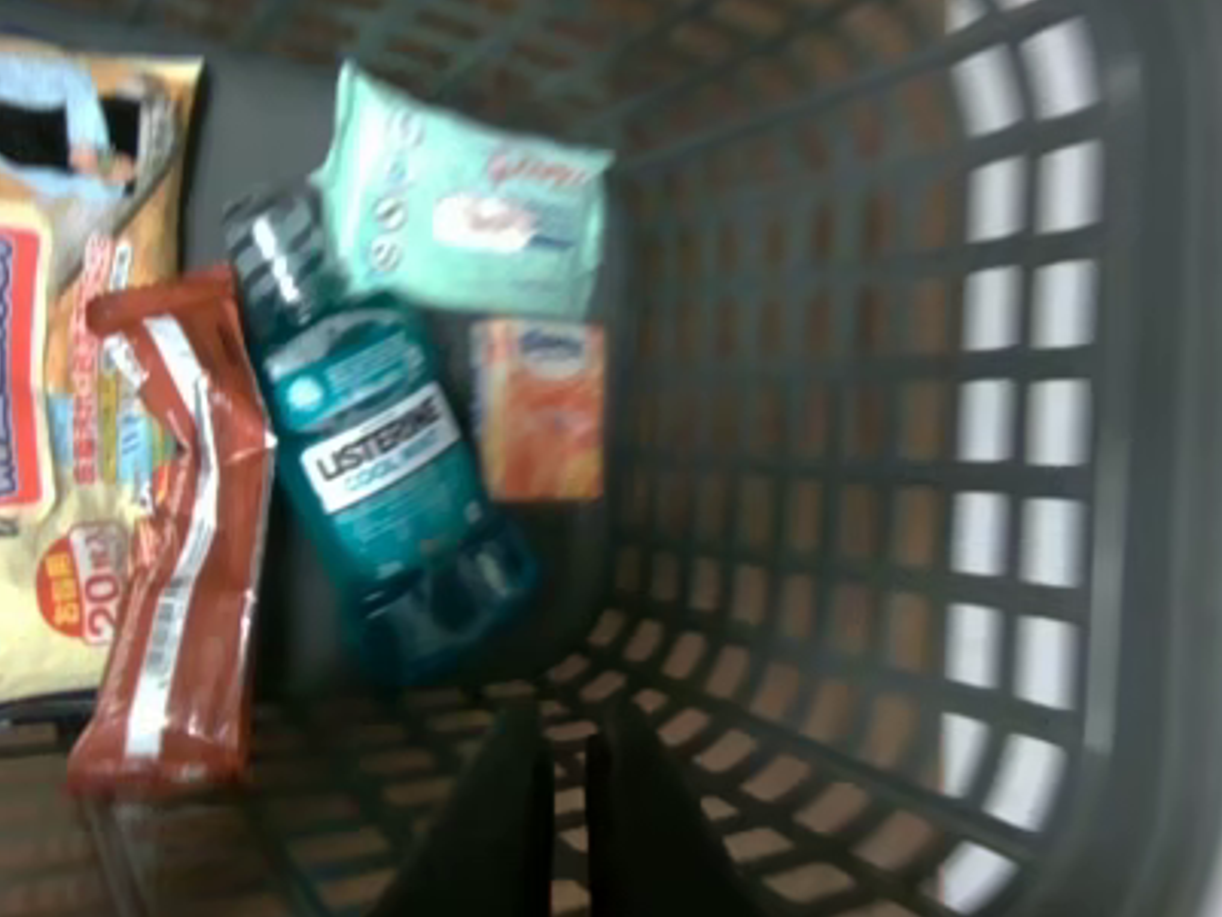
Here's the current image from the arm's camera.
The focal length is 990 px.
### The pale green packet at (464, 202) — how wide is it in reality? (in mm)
73 mm

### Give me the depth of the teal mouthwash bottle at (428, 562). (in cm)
36.9 cm

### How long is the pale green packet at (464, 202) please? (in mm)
122 mm

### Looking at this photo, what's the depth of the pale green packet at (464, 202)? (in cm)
39.0 cm

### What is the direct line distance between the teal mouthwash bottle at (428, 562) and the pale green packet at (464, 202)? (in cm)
14.0 cm

